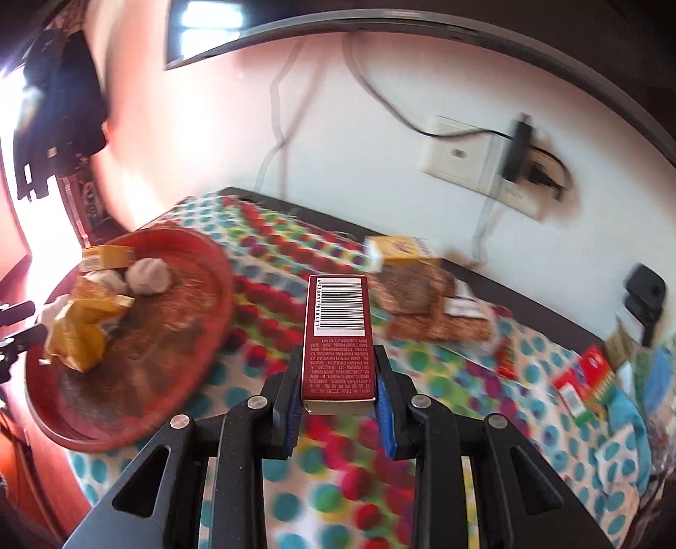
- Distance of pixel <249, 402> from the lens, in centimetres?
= 7.5
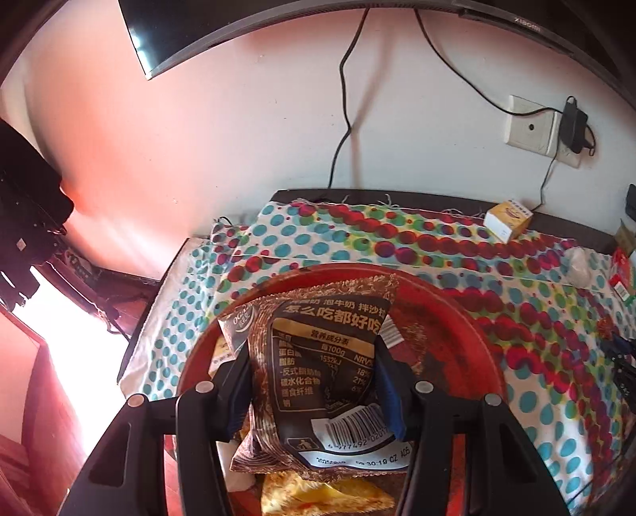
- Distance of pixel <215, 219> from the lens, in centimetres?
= 57.7
